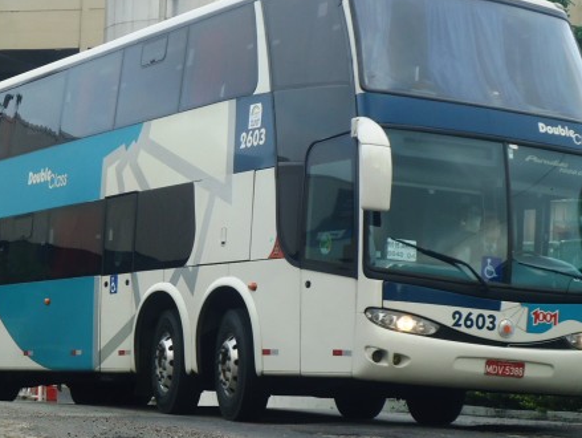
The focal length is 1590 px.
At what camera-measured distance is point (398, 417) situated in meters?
20.6

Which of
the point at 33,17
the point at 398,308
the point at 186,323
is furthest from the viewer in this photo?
the point at 33,17

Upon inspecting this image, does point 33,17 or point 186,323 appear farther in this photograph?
point 33,17

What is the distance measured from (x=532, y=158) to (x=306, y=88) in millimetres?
2244

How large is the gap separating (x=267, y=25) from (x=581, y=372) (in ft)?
15.1

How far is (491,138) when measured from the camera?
14.9 m

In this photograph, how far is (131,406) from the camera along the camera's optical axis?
863 inches

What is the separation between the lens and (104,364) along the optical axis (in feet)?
62.3

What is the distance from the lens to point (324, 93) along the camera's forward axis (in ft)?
48.8

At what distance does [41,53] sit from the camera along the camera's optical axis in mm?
64155

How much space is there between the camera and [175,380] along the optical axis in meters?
17.1

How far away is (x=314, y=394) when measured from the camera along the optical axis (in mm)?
15895

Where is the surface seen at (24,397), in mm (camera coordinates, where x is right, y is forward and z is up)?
(-5963, 35520, -3990)

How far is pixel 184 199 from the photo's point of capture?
17279 millimetres

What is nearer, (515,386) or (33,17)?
(515,386)

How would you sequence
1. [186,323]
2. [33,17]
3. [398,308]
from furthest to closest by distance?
1. [33,17]
2. [186,323]
3. [398,308]

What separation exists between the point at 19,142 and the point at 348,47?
844 centimetres

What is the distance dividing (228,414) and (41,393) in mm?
18797

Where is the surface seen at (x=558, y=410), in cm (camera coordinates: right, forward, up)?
(350, 2090, -251)

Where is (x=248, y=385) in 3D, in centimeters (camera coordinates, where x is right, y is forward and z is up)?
(-42, 1555, -163)

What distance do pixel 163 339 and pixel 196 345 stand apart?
112 cm

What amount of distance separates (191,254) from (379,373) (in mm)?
3614

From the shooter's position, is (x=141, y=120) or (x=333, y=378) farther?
(x=141, y=120)
